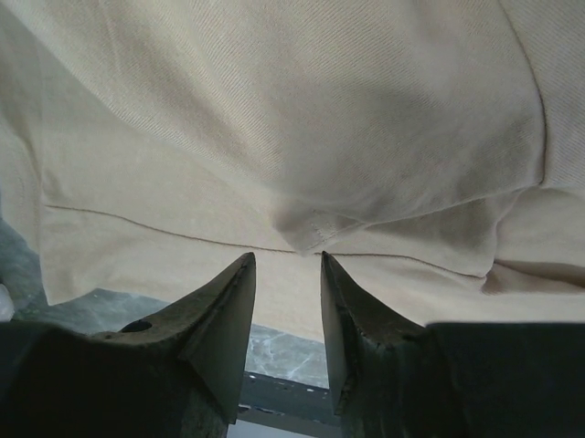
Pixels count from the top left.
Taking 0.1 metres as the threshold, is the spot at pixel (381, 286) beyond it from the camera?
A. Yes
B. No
A.
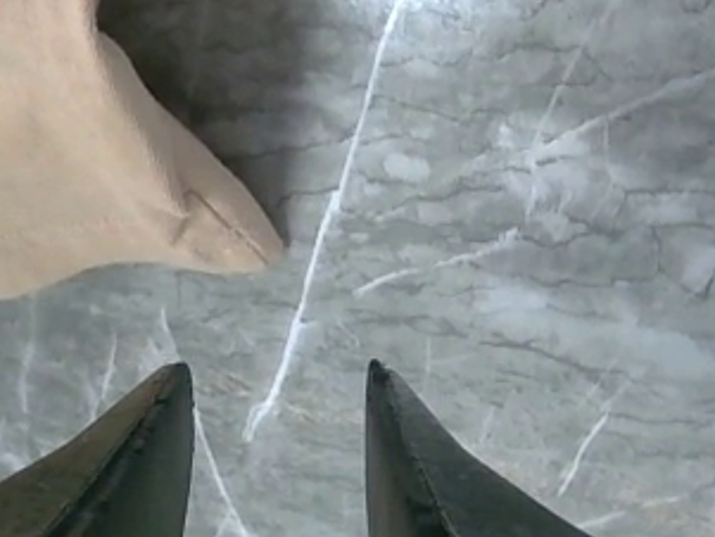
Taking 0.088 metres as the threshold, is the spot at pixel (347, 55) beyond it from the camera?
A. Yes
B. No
A.
